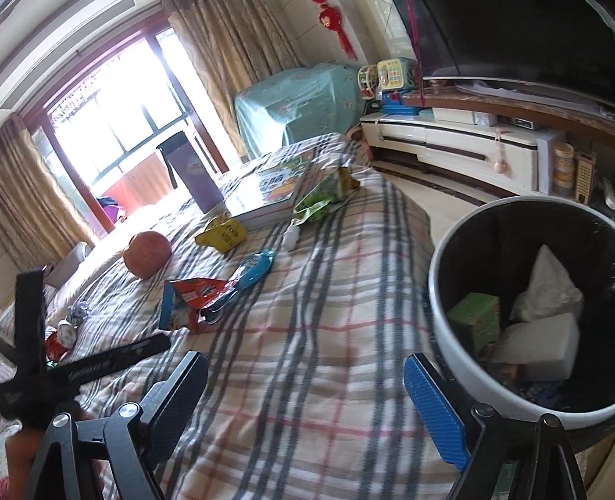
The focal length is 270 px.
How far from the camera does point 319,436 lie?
135 millimetres

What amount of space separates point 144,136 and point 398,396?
4.21 meters

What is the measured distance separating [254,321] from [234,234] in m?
0.17

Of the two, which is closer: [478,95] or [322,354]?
[322,354]

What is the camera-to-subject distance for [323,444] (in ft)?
0.43

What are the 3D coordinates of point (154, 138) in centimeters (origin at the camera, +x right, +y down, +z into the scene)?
(-216.3, -165.6, 319.5)

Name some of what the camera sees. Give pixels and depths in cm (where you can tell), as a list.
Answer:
- bin (443, 330): 13.4 cm
- green carton (476, 319): 17.5 cm
- white block (539, 352)
- blanket (320, 374): 17.3 cm

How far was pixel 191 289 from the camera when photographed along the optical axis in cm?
25.6

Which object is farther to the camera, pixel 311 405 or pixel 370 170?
pixel 370 170

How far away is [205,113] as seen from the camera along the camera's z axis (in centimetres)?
220.3

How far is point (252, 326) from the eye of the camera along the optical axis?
232mm

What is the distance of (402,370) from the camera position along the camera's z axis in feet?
0.47

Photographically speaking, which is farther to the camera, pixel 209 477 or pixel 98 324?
pixel 98 324

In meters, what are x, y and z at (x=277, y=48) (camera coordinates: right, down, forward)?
(-0.279, -1.970, 2.073)

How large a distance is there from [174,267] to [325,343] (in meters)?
0.33

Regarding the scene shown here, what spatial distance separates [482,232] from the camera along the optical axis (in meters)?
0.21

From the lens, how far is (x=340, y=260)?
253 millimetres

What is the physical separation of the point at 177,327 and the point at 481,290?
0.31m
